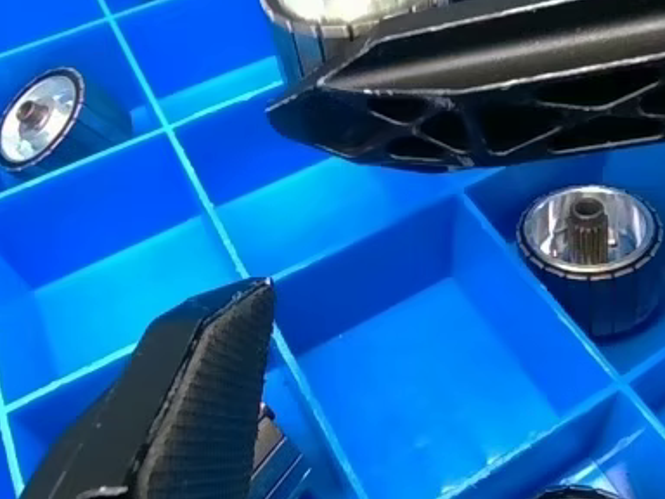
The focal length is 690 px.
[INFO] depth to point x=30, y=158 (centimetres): 20
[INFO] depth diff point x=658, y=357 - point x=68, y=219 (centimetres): -6
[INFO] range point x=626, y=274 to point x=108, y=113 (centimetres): 15
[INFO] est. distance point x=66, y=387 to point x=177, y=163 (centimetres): 7
